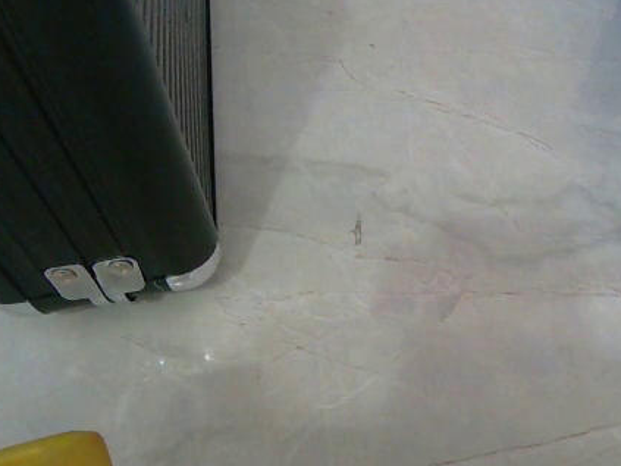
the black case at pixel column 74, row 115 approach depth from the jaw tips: 49 millimetres
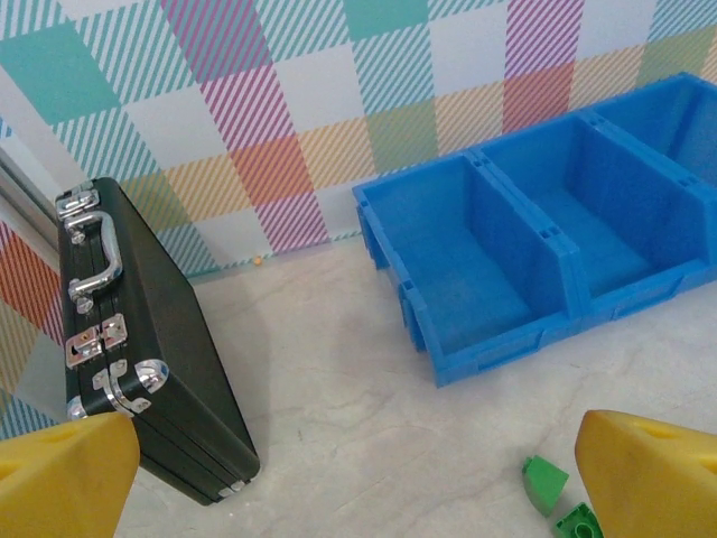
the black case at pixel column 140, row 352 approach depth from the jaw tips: 167 millimetres
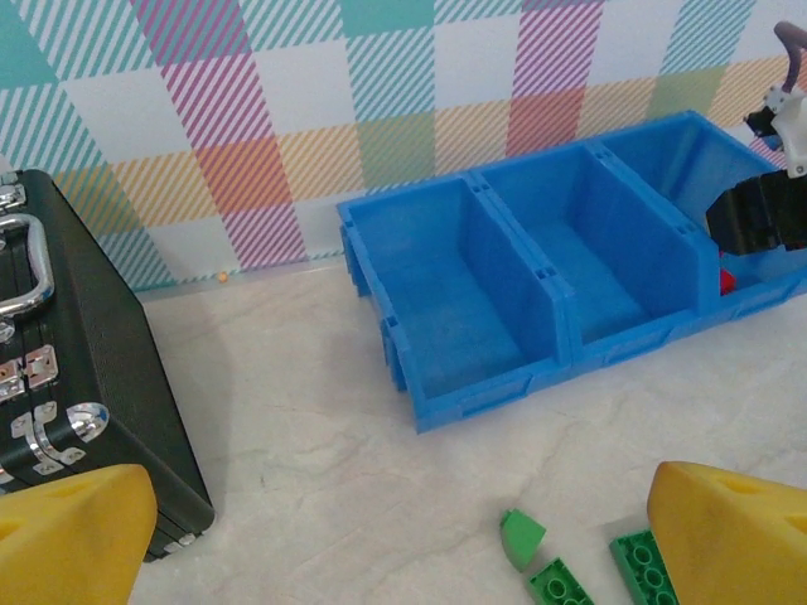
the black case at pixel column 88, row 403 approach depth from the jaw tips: 152 millimetres
